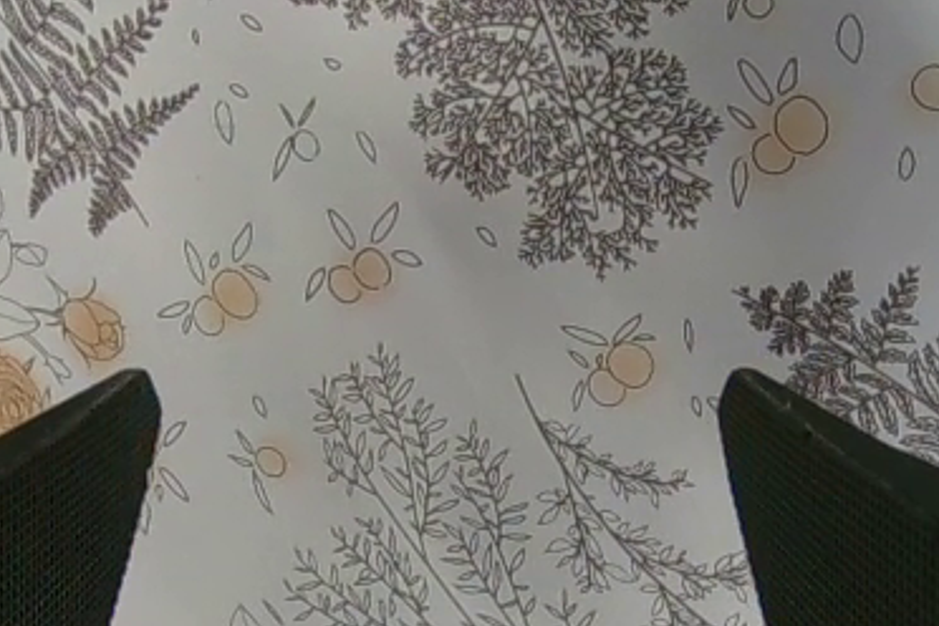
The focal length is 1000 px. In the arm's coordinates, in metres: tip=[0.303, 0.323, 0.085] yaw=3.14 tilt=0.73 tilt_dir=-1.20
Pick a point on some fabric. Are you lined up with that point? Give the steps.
Fabric: at (430, 51)
Going straight down, the gripper lands at: (540, 292)
Error right in the image ≈ -0.025 m
Error up in the image ≈ 0.050 m
Image right, in the arm's axes = (cos(yaw), sin(yaw)) = (cos(3.14), sin(3.14)) = (-1.000, 0.002)
Image up, in the arm's axes = (-sin(yaw), cos(yaw)) = (-0.002, -1.000)
Move = error right × image right + error up × image up = -0.025 × (-1.000, 0.002) + 0.050 × (-0.002, -1.000) = (0.025, -0.050) m
New position = tip + move = (0.303, 0.323) + (0.025, -0.050) = (0.328, 0.273) m
Distance to move = √(0.025² + (-0.050)²) = 0.056 m
Lined up (within 0.02 m)? 0.056 ≥ 0.02, so no
